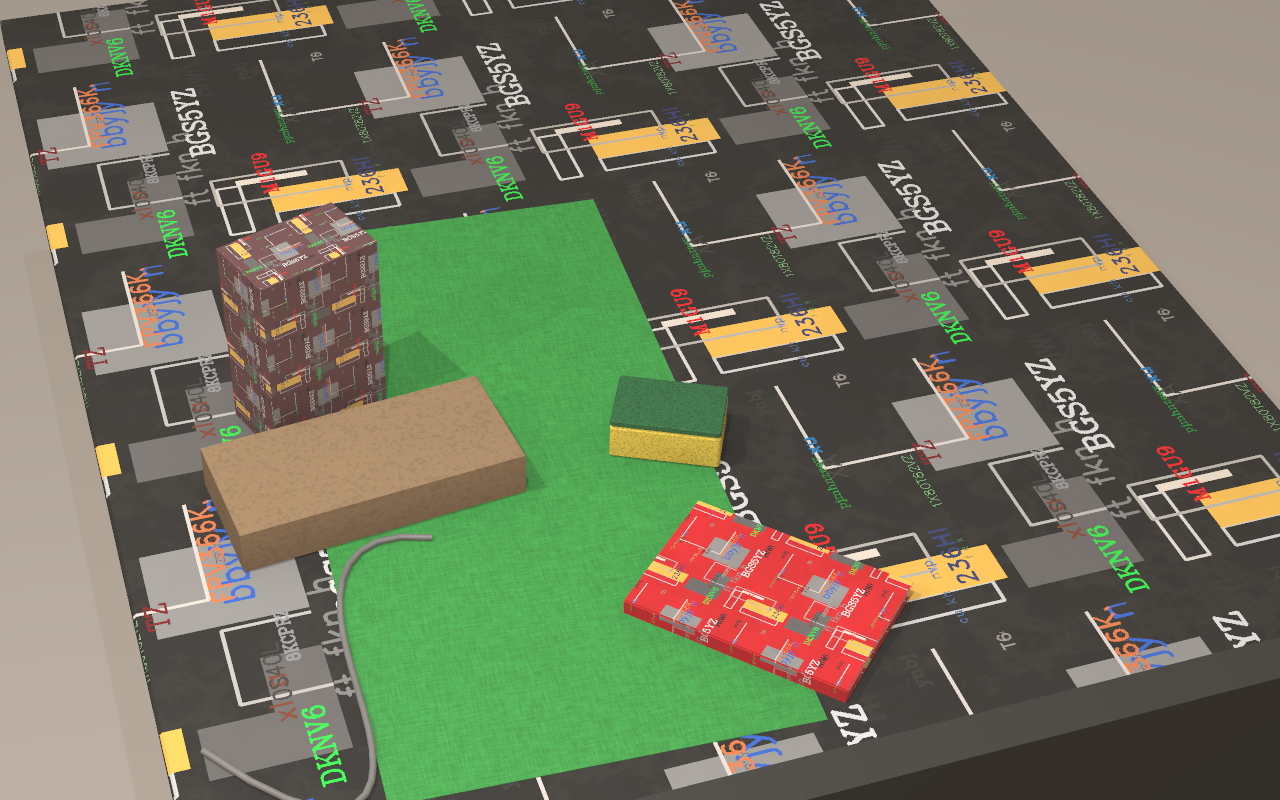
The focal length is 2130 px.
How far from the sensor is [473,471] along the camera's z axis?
157.1 centimetres

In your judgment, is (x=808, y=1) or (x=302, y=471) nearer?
(x=302, y=471)

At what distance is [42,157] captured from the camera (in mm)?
1920

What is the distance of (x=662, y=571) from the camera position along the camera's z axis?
1.532m

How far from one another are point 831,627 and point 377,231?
59.3 cm

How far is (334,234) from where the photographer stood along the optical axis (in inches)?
62.03

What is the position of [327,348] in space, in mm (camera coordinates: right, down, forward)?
(-234, -39, 1599)

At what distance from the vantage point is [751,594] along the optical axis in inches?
59.74

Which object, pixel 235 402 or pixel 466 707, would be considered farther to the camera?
pixel 235 402

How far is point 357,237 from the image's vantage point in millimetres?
1574

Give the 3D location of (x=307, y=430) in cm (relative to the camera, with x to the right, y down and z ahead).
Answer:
(-24.9, 2.3, 159.6)

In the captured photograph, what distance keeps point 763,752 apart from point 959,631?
184 mm

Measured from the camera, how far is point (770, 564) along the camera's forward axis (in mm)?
1541

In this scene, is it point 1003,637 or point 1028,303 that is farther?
point 1028,303

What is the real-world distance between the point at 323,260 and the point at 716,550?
0.355 metres

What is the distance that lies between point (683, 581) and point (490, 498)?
0.169 metres

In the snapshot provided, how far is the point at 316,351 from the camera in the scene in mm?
1593
